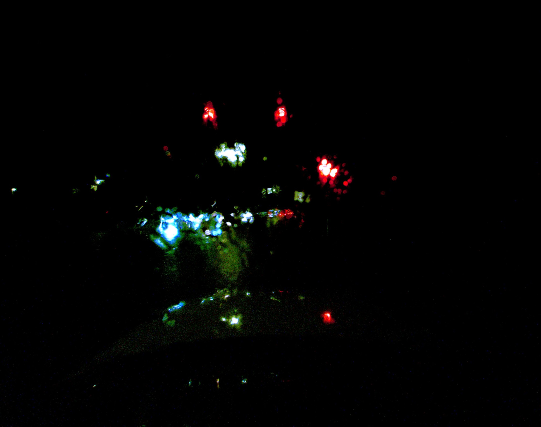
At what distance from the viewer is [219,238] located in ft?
40.9

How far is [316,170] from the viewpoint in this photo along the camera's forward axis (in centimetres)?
971

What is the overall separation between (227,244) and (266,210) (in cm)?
6119

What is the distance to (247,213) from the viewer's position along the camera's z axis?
56.4 meters

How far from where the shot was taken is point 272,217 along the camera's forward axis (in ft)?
233

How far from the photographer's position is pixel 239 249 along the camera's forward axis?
8.45m

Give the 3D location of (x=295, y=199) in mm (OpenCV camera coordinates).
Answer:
(2531, -1510, 24585)

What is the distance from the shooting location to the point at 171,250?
8511mm

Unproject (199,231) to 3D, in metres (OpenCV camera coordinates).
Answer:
(-7.11, 1.79, 19.32)

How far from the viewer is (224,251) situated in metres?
8.06

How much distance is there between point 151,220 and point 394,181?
128 ft

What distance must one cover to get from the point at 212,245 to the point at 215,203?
418 inches

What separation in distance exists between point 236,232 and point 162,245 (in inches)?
278

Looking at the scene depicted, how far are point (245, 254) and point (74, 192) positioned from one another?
99.4 feet

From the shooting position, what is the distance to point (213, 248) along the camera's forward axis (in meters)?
8.78

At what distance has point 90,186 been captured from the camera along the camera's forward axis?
2647cm

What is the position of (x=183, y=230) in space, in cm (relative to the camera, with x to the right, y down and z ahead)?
(-813, 164, 1806)

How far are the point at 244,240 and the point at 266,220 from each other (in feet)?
197
